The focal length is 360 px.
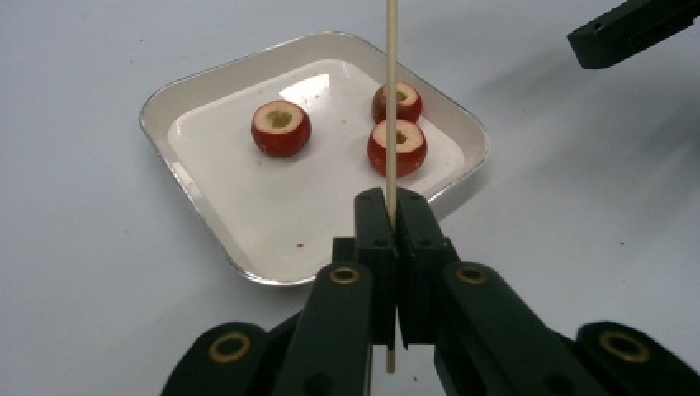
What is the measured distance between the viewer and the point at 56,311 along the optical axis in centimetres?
14.5

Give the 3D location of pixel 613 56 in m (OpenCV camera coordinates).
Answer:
(0.117, -0.063, 0.158)

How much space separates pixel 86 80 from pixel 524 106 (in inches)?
11.48

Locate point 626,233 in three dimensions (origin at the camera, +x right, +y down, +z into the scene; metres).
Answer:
(0.141, 0.018, 0.181)

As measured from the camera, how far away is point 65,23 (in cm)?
27.4

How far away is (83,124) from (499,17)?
1.080 feet

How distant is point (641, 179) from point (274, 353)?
23.3 cm

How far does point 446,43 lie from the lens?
0.283m

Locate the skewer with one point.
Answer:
(392, 84)

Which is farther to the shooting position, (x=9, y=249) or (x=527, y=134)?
(x=527, y=134)

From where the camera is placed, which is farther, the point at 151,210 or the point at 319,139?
the point at 319,139

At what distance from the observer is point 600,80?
26.2 centimetres

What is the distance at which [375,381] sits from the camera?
135 millimetres

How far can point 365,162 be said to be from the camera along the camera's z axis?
19.8 centimetres

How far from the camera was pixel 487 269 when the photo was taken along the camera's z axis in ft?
0.230

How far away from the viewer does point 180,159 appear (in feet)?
0.639

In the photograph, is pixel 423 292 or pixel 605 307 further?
pixel 605 307

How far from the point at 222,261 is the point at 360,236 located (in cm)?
10.3
